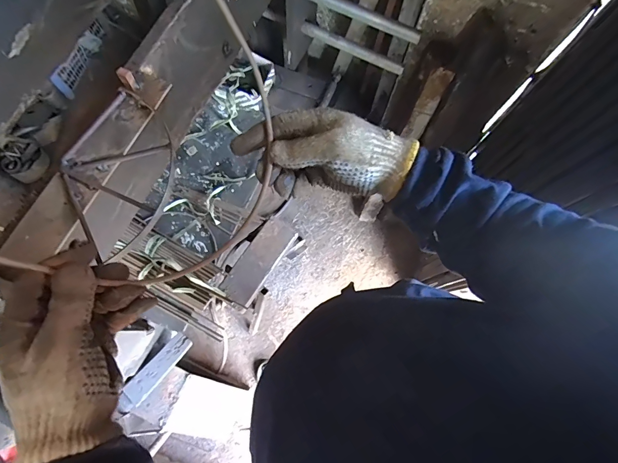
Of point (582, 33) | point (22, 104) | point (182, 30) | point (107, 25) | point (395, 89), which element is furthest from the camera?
point (107, 25)

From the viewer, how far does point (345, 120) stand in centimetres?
32.9

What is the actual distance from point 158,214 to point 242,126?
74.6 centimetres

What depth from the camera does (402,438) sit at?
37.0cm

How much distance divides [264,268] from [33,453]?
2.625 ft

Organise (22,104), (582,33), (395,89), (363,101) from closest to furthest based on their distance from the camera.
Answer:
1. (22,104)
2. (582,33)
3. (395,89)
4. (363,101)

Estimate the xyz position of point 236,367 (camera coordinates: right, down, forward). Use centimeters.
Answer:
(-24.7, 46.1, 123.2)

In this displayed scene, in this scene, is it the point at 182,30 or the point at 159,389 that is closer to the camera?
the point at 182,30

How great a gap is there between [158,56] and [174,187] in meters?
0.56

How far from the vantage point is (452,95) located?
35.66 inches

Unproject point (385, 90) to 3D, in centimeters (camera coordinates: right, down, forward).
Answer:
(24.7, -45.5, 117.1)

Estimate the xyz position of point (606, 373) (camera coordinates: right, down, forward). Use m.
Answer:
(0.241, 0.116, 0.295)

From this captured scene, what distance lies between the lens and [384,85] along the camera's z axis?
1161mm

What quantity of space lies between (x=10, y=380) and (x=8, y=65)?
53.1 centimetres

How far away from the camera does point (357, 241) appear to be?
1339 mm

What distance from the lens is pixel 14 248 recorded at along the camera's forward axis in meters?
0.35

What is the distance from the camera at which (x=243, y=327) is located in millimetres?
1254

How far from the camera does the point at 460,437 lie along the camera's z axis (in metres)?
0.36

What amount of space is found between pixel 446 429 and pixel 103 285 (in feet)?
1.14

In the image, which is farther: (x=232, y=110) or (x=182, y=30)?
(x=232, y=110)

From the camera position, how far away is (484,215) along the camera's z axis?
320mm

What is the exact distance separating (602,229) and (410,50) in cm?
84.6

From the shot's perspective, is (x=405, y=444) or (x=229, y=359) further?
(x=229, y=359)
